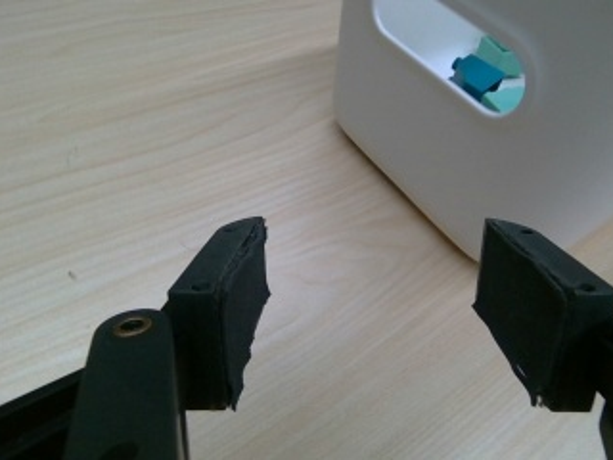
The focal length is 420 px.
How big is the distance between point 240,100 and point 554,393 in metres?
0.262

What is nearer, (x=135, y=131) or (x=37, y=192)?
(x=37, y=192)

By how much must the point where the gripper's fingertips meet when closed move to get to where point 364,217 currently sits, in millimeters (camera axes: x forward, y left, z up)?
(123, -15, 15)

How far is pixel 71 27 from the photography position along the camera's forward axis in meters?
0.325

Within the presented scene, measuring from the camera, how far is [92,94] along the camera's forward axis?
281mm

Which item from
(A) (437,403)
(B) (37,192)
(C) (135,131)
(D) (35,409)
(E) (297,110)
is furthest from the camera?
(E) (297,110)

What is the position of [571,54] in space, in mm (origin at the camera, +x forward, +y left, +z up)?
(123, -83, 55)

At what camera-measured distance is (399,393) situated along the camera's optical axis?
0.586ft

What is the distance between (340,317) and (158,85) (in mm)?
205

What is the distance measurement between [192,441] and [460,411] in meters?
0.112

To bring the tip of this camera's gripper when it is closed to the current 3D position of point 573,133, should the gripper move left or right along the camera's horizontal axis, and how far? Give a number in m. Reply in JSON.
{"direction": "right", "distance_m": 0.073}

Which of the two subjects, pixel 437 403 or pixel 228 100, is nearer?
pixel 437 403

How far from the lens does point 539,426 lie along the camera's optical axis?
17.3 centimetres

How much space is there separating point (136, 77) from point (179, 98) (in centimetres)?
3.7

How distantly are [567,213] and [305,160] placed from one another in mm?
149

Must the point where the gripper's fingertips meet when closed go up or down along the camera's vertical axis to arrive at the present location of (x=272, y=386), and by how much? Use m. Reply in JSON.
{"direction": "down", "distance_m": 0.059}

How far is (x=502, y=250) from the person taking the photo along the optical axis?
3.51 inches

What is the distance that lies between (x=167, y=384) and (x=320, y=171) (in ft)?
0.678

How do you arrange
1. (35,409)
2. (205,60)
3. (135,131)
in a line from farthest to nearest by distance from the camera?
(205,60) > (135,131) > (35,409)

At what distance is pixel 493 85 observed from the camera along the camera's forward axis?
0.263 meters

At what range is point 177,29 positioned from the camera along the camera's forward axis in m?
0.335

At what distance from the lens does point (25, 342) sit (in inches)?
7.22

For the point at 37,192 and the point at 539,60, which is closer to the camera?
the point at 539,60

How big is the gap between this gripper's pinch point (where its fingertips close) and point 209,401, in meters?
0.055

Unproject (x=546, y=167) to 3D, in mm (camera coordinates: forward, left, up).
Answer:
(150, -91, 24)

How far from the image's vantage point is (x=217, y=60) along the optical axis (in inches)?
12.37

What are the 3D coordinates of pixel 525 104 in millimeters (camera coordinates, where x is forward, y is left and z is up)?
(143, -79, 45)
